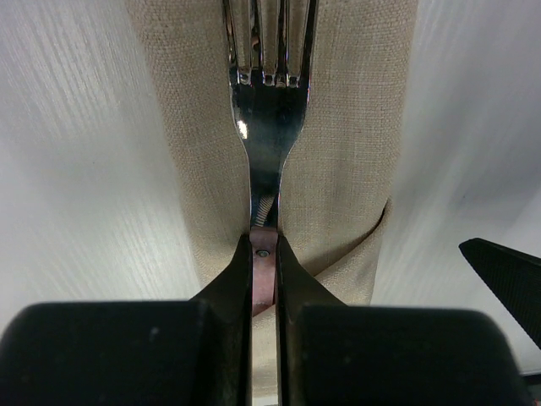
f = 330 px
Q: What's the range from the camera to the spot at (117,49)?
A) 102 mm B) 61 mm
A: A)
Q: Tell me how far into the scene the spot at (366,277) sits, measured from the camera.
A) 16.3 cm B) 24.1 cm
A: A)
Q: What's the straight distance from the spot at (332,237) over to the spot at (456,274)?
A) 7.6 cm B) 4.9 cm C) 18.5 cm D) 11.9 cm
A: D)
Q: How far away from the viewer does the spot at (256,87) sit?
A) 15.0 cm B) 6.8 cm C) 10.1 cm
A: C)
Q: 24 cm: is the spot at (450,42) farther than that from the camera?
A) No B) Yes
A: A)
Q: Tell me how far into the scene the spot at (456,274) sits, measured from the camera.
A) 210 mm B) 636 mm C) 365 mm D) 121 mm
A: A)
